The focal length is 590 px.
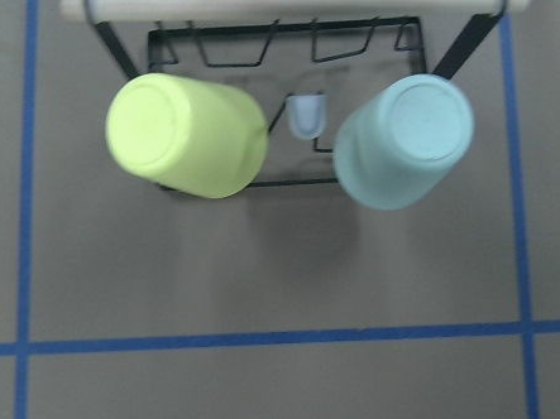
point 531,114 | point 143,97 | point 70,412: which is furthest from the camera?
point 531,114

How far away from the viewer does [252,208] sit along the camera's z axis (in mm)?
481

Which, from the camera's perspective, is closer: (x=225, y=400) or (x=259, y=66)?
(x=225, y=400)

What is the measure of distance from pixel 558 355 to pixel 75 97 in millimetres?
447

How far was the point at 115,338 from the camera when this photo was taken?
468 mm

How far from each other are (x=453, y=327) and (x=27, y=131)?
38.4 cm

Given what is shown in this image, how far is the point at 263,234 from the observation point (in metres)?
0.48

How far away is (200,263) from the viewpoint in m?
0.48

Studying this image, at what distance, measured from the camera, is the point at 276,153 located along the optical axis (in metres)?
0.49

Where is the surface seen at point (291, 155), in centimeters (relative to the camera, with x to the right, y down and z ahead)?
(0.9, -4.4, 48.5)

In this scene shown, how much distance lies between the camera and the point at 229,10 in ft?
1.04

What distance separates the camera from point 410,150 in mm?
330

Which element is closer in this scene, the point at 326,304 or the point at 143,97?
the point at 143,97

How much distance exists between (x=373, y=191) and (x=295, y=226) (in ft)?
0.38

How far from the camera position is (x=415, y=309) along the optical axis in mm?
473

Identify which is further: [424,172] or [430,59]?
[430,59]

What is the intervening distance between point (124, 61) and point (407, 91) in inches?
7.04

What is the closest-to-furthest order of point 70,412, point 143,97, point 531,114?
point 143,97 < point 70,412 < point 531,114

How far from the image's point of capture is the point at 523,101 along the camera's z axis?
49.4cm

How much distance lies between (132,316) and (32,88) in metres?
0.21

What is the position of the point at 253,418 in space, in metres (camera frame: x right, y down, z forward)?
(-0.021, 0.165, 0.462)

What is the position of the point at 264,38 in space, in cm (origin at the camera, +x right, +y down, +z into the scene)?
(-1.3, -14.6, 49.9)

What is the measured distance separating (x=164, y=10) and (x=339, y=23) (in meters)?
0.22
